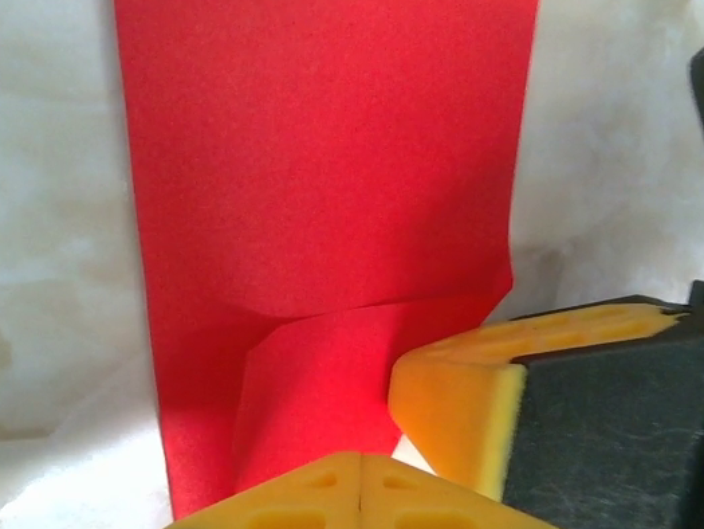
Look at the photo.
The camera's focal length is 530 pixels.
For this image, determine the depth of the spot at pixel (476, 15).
0.125 meters

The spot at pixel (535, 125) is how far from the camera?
0.142 meters

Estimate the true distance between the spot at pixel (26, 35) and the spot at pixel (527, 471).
0.109 meters

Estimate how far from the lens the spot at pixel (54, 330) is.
0.093 meters

